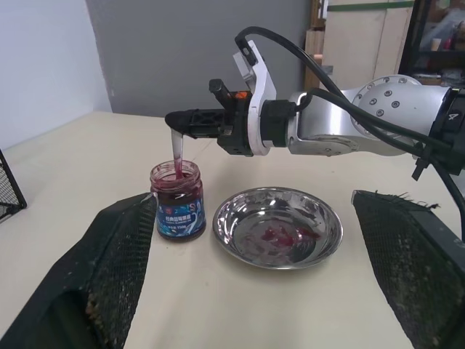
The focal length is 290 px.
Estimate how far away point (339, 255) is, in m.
0.303
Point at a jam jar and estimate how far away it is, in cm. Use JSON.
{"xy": [177, 200], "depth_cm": 29.7}
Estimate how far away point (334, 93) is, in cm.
22.1
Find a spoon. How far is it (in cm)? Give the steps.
Pixel: (177, 151)
Edge pixels: (176, 131), (176, 177)
Size in pixels = 177 - 131 = 46 px
Physical size ≈ 5.2 cm
Distance from the camera = focal length · physical size / size in pixels = 290 · 5.2 / 46 = 32.8 cm
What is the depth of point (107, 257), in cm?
6.3
